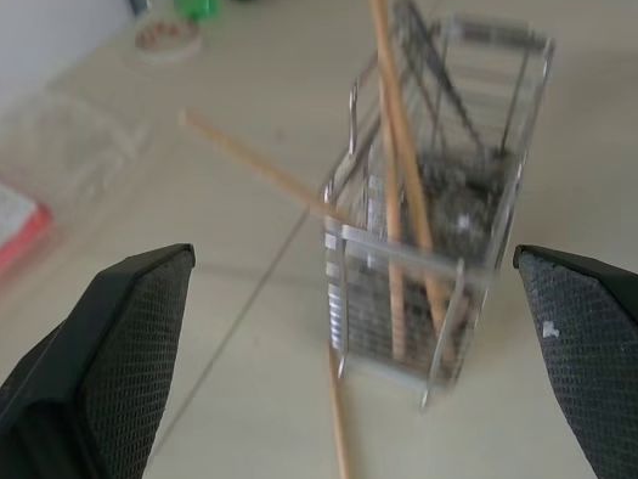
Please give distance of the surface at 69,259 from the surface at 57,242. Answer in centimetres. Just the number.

2.4

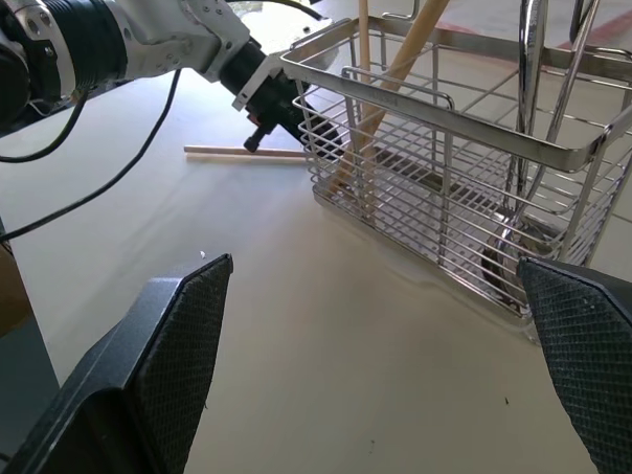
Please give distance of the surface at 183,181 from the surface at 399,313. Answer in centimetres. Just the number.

28.7

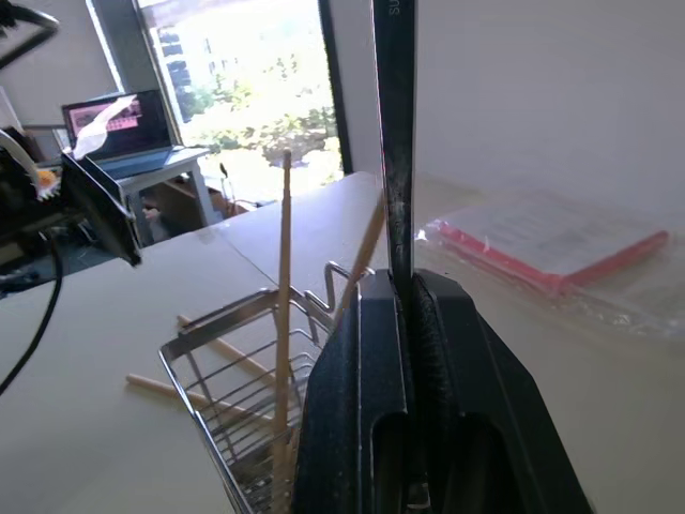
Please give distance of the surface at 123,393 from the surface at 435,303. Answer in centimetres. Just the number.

42.3

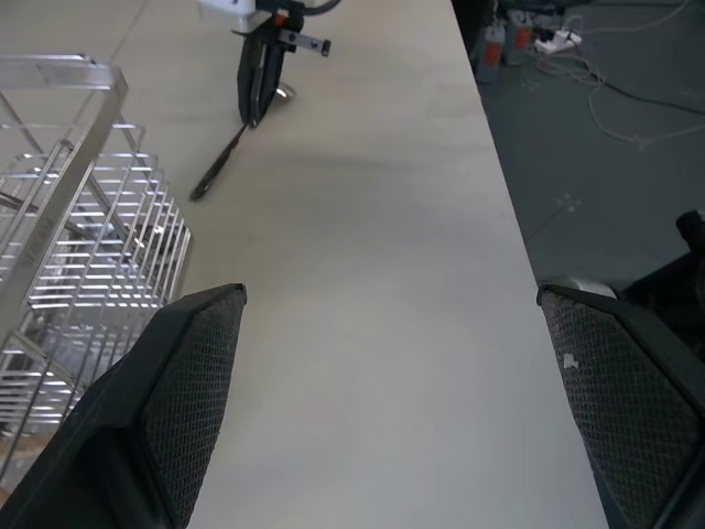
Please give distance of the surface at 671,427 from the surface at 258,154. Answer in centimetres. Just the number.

35.9

